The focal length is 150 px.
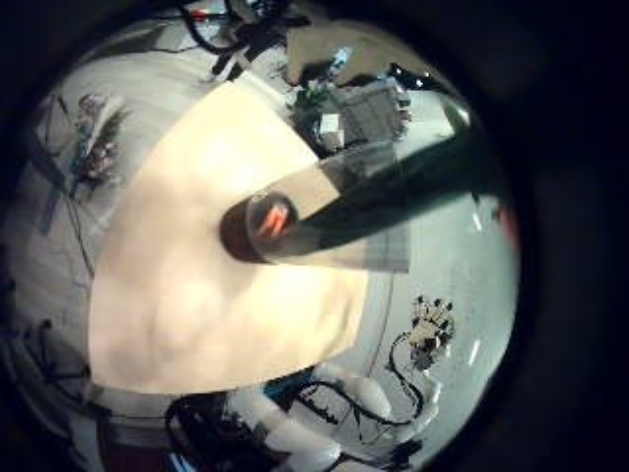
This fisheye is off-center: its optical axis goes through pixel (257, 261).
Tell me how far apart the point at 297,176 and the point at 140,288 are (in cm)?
24.6

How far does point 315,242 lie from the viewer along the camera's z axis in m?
0.122

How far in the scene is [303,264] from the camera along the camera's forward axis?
0.565ft

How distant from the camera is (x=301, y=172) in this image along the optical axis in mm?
129

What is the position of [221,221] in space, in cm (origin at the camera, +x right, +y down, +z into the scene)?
(-6.2, -7.1, 24.9)

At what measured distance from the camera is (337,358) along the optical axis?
1.186 metres

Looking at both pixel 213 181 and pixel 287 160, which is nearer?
pixel 213 181

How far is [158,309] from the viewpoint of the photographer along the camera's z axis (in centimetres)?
19.0

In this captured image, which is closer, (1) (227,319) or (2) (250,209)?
(2) (250,209)

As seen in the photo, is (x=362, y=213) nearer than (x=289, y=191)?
Yes

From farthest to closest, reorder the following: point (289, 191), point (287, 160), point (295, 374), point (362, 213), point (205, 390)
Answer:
point (295, 374)
point (287, 160)
point (205, 390)
point (289, 191)
point (362, 213)

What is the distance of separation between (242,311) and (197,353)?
11.5cm

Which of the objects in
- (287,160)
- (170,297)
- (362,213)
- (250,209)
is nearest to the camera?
(362,213)

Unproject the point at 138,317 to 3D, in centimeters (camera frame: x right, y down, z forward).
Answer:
(-17.4, 8.3, 17.2)

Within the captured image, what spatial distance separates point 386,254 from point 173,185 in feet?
0.907

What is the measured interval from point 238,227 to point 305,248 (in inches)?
3.95

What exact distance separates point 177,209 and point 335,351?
83.2 centimetres

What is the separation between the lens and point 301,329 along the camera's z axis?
404 mm

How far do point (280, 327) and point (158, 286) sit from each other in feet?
0.945

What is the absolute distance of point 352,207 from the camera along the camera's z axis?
0.084 metres

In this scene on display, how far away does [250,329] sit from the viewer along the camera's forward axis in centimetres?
29.4

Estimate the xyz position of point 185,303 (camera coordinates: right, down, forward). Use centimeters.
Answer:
(-11.3, 6.8, 21.6)

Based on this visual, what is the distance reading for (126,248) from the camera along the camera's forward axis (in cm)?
16.3
